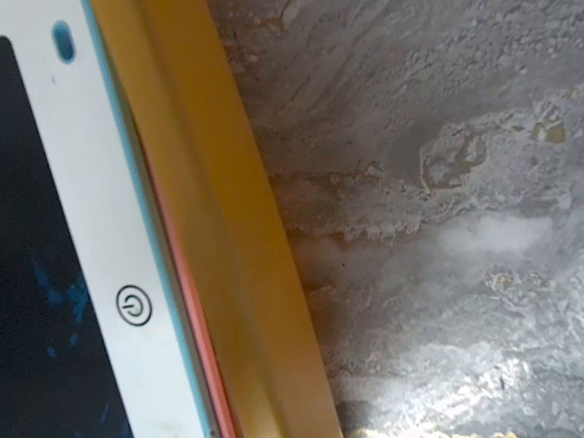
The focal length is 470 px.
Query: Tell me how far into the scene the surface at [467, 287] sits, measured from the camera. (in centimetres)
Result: Approximately 14.3 cm.
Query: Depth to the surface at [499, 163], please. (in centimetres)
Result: Approximately 13.3 cm.
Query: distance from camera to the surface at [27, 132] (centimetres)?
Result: Approximately 13.5 cm.
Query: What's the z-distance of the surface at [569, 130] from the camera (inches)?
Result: Approximately 4.9 in.
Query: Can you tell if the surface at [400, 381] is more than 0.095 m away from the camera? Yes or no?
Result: Yes.
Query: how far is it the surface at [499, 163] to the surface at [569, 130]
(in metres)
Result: Approximately 0.021 m.
